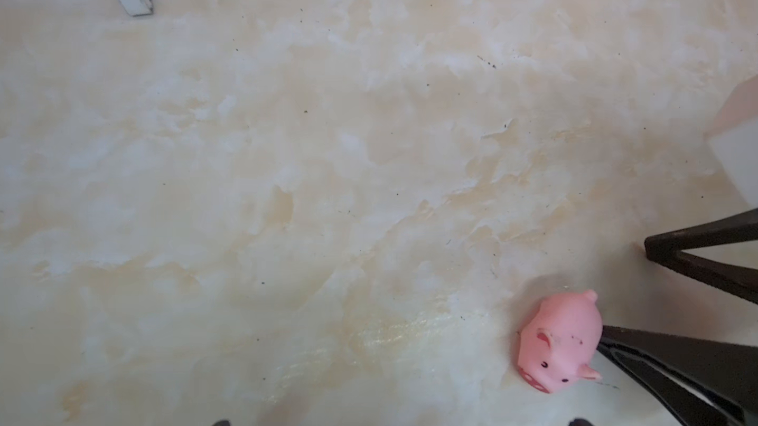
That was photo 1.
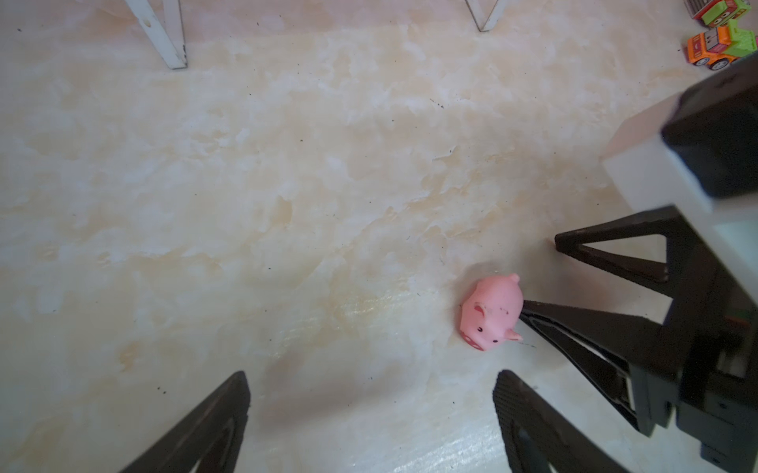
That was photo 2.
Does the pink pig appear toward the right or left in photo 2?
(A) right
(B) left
A
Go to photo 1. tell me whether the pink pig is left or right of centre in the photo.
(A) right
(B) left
A
